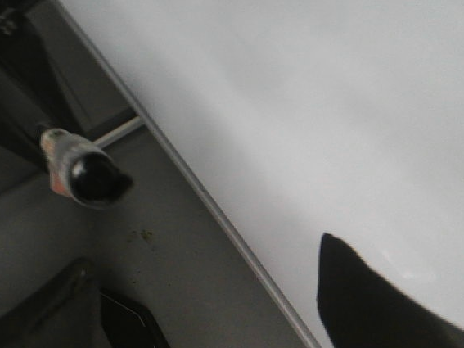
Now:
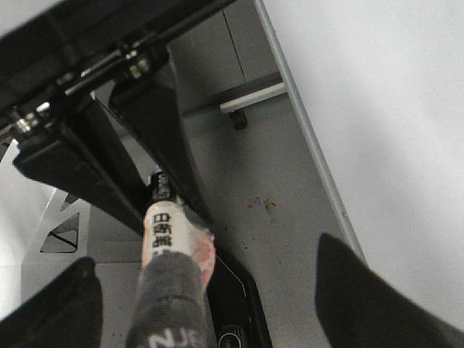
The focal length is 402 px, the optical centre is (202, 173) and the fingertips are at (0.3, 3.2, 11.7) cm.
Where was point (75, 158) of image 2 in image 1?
out of view
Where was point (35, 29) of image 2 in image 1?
out of view
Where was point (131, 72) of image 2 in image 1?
[3, 31]
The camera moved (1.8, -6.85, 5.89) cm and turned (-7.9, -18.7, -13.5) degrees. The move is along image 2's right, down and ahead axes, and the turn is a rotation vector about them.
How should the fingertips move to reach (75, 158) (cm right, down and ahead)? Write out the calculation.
In image 1: out of view, so can't triangulate
Depth by eye ~ 13.9 cm
Right of the camera = (x - centre x) * depth / focal length = (75 - 202) * 13.9 / 402 = -4.4 cm
Down from the camera = (y - centre y) * depth / focal length = (158 - 173) * 13.9 / 402 = -0.5 cm
Offset = (right, down, depth) - fingertips = (-4.4, -0.5, 13.9) - (0.3, 3.2, 11.7) = (-4.7, -3.7, 2.2) cm
Between the fingers? no
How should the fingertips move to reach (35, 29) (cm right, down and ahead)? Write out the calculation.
In image 1: out of view, so can't triangulate
Depth by eye ~ 10.9 cm
Right of the camera = (x - centre x) * depth / focal length = (35 - 202) * 10.9 / 402 = -4.5 cm
Down from the camera = (y - centre y) * depth / focal length = (29 - 173) * 10.9 / 402 = -3.9 cm
Offset = (right, down, depth) - fingertips = (-4.5, -3.9, 10.9) - (0.3, 3.2, 11.7) = (-4.8, -7.1, -0.8) cm
Between the fingers? no
